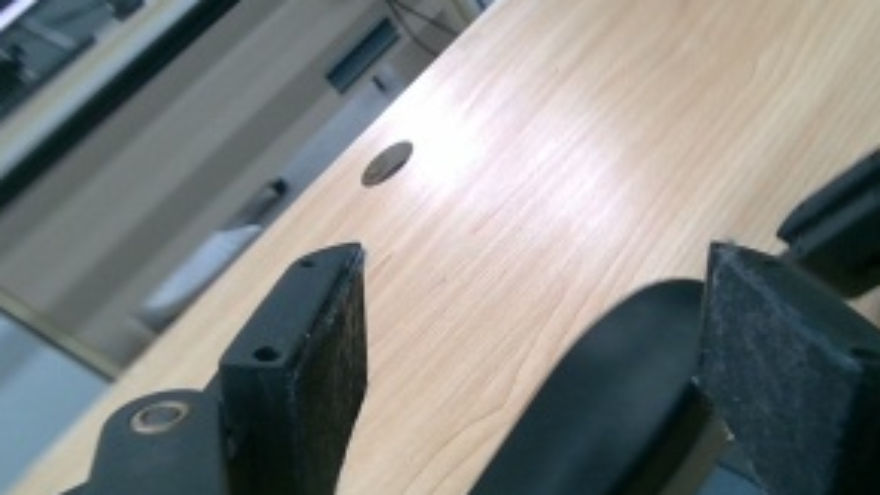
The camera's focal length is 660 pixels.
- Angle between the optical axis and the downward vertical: 59 degrees
